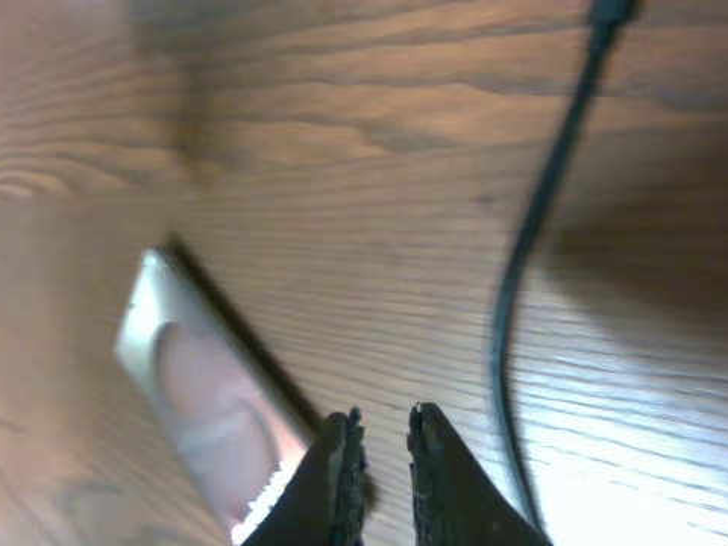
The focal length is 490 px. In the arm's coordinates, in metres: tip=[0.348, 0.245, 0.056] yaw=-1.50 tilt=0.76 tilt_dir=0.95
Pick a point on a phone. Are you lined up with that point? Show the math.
Phone: pixel (231, 410)
Going straight down, the gripper lands at: (497, 392)
Offset right in the image ≈ -0.122 m
Offset up in the image ≈ -0.024 m
Image right, in the arm's axes = (cos(yaw), sin(yaw)) = (cos(-1.50), sin(-1.50)) = (0.071, -0.997)
Image up, in the arm's axes = (-sin(yaw), cos(yaw)) = (0.997, 0.071)
Move = offset right * image right + offset up * image up = -0.122 * (0.071, -0.997) + (-0.024) * (0.997, 0.071) = (-0.033, 0.120) m
New position = tip + move = (0.348, 0.245) + (-0.033, 0.120) = (0.315, 0.365) m
Distance to move = sqrt((-0.033)^2 + 0.120^2) = 0.124 m
Lined up (within 0.02 m)? 0.124 >= 0.02, so no
